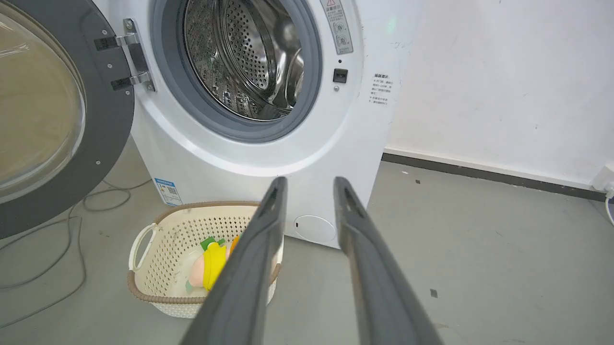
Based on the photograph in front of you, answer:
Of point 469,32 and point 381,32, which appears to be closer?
point 381,32

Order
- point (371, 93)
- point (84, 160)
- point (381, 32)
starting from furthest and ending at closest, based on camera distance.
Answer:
point (84, 160)
point (371, 93)
point (381, 32)

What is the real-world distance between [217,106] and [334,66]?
313 mm

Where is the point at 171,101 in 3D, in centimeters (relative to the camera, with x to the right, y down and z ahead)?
(-30.4, -15.7, 53.0)

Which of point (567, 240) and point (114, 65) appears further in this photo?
point (567, 240)

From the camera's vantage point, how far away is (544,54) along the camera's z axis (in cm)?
67.2

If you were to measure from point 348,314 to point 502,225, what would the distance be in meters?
0.628

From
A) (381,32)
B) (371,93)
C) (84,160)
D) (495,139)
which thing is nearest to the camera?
(381,32)

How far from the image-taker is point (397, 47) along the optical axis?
1.094 feet

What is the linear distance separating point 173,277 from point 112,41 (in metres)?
0.536

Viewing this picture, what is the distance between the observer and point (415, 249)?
699mm

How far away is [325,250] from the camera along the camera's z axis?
687mm

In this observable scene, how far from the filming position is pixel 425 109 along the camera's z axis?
2.849ft

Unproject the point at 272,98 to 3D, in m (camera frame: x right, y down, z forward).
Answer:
(-0.124, -0.267, 0.876)

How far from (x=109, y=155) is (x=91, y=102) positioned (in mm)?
111

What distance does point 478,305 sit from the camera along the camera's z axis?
571mm

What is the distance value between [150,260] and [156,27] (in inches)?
18.92

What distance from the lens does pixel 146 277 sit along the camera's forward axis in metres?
0.488

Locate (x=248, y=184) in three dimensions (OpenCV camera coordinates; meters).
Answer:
(-0.142, 0.033, 0.590)

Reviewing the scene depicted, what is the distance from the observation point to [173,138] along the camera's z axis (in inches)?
22.44

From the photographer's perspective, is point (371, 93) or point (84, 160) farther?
point (84, 160)

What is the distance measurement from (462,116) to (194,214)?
0.941 meters

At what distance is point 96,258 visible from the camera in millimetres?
644
